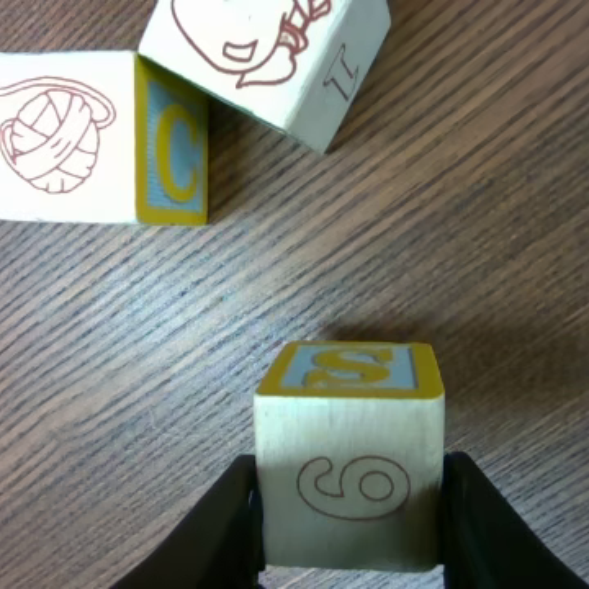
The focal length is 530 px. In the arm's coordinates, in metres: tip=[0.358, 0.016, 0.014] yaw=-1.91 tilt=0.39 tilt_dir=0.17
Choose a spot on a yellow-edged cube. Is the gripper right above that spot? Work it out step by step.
Yellow-edged cube: at (352, 434)
Spot straight below the gripper: (349, 483)
Offset right in the picture ~ 0.003 m
Offset up in the picture ~ 0.014 m
Picture right, in the arm's axes = (cos(yaw), sin(yaw)) = (cos(-1.91), sin(-1.91)) = (-0.333, -0.943)
Picture up, in the arm's axes = (-sin(yaw), cos(yaw)) = (0.943, -0.333)
Move = offset right * picture right + offset up * picture up = 0.003 * (-0.333, -0.943) + 0.014 * (0.943, -0.333) = (0.012, -0.007) m
Target = tip + move = (0.358, 0.016) + (0.012, -0.007) = (0.370, 0.009) m
Distance to move = sqrt(0.012**2 + (-0.007)**2) = 0.014 m
Lined up (within 0.02 m)? 0.014 < 0.02, so yes
